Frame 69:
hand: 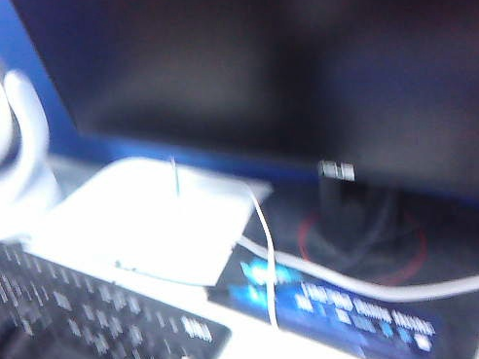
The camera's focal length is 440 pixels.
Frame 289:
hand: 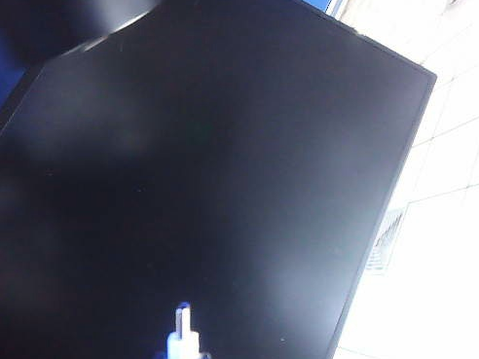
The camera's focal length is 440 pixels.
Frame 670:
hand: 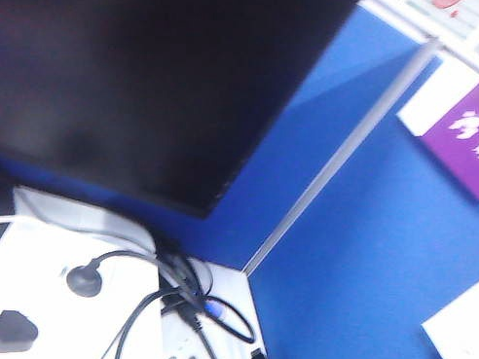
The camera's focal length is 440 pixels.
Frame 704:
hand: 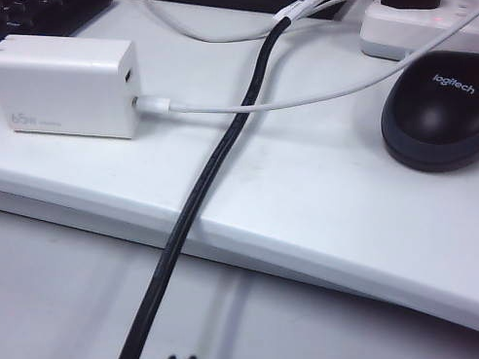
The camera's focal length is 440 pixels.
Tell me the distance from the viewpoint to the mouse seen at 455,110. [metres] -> 0.220
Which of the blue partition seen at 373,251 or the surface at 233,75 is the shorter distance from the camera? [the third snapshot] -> surface at 233,75
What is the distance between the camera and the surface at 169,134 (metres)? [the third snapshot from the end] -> 0.409
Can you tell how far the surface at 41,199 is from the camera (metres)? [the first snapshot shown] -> 0.681
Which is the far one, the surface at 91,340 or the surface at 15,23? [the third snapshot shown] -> surface at 91,340
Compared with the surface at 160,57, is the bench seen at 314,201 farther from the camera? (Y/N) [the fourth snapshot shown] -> N
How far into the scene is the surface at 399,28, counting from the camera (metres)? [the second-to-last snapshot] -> 0.597
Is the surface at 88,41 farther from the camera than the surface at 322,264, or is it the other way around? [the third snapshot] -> surface at 322,264
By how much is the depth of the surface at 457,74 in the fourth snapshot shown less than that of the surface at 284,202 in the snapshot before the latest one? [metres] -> 0.487
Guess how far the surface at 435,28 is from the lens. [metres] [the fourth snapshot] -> 0.299
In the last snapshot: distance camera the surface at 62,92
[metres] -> 0.222
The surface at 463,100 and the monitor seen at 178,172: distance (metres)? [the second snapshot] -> 3.132
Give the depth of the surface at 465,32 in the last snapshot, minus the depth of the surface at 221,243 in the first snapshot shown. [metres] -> -0.238
